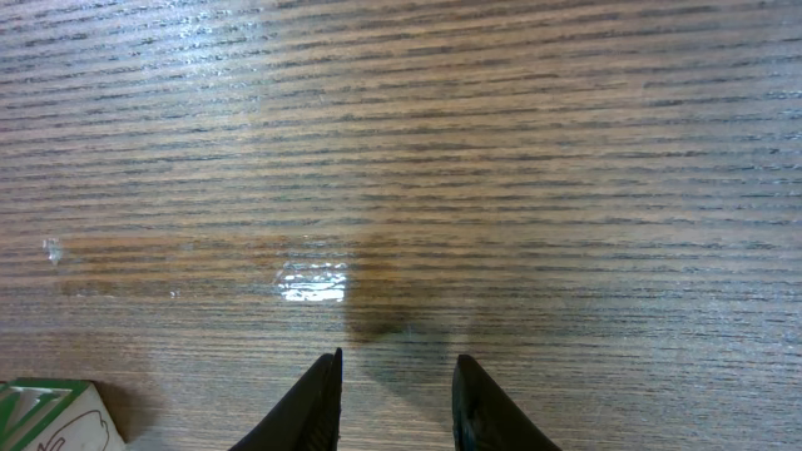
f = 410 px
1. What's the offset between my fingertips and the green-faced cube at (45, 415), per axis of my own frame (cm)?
left: 9.8; down: 2.4; forward: 0.8
